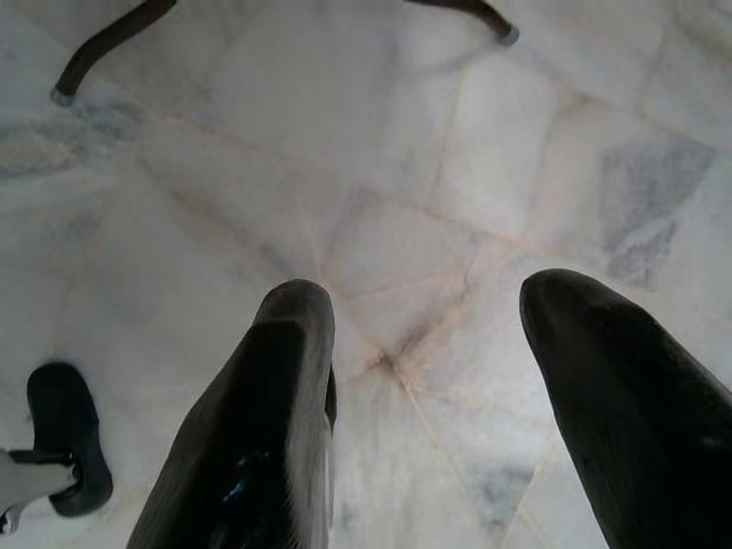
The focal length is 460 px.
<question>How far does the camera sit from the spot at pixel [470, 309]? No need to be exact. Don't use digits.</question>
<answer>sixty-four centimetres</answer>
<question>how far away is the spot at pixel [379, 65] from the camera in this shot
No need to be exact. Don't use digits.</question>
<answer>sixty-five centimetres</answer>
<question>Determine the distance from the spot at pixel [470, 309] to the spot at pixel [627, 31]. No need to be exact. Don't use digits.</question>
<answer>forty-eight centimetres</answer>
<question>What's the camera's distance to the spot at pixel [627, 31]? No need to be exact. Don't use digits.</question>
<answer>sixty-nine centimetres</answer>
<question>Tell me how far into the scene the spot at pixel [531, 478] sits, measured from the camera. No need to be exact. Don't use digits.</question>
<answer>sixty-three centimetres</answer>
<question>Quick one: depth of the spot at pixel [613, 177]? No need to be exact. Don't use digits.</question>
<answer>sixty-seven centimetres</answer>
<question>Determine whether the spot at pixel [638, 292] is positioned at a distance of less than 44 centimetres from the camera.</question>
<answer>nope</answer>
